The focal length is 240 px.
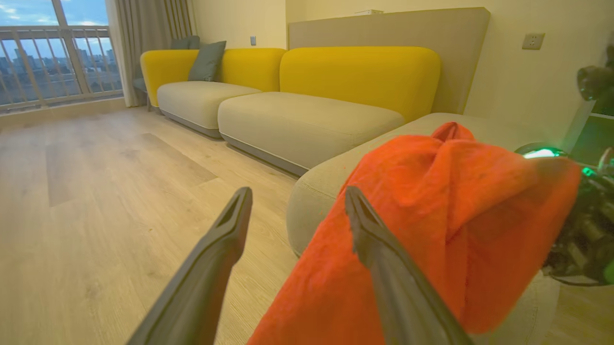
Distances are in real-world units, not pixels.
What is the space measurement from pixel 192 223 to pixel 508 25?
1.948 m

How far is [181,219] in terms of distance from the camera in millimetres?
1018

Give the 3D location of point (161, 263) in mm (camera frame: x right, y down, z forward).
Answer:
(-494, 337, 799)

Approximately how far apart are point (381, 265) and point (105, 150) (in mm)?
2243

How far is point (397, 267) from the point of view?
0.067 m

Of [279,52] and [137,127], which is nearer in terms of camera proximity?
[279,52]

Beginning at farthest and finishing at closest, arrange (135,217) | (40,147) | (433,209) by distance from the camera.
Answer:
(40,147) > (135,217) > (433,209)

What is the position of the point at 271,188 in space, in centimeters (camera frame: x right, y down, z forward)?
(-17.6, 11.8, 124.3)

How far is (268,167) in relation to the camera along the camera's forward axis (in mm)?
1466

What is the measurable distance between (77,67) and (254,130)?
307.8 centimetres

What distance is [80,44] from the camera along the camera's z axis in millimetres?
2777

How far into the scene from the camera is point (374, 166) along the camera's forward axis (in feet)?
0.485

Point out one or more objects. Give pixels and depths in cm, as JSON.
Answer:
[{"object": "cloth", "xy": [455, 216], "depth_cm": 11.1}]

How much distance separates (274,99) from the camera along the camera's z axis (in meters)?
1.526

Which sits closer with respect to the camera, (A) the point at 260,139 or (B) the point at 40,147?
(A) the point at 260,139

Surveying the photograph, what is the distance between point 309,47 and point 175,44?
2341 millimetres

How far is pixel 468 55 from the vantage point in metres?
1.261

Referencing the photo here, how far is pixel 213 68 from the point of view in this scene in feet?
7.959
